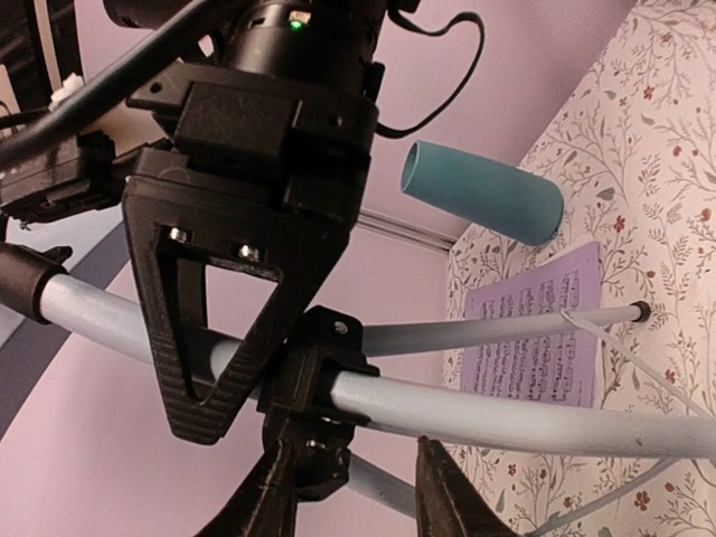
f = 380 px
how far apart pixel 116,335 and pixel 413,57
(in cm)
59.6 cm

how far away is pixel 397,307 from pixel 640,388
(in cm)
54.3 cm

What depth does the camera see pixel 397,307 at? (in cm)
77.7 cm

